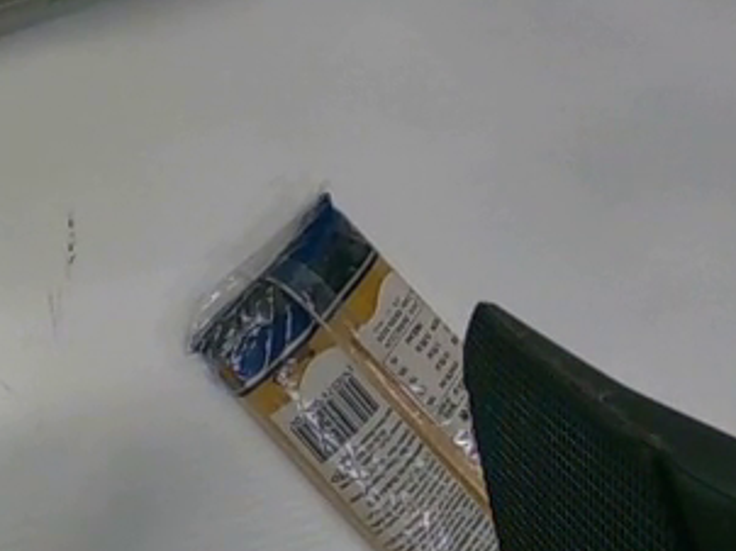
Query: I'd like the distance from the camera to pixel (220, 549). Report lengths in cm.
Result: 35.0 cm
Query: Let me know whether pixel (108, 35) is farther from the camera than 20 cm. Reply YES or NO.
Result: YES
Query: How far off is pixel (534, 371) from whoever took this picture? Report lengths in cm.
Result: 11.8 cm
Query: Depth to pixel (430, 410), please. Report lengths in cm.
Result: 37.4 cm
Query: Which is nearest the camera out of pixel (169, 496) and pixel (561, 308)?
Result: pixel (169, 496)
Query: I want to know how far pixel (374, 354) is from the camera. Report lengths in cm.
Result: 36.7 cm
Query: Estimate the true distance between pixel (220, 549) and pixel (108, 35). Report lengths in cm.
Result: 20.2 cm
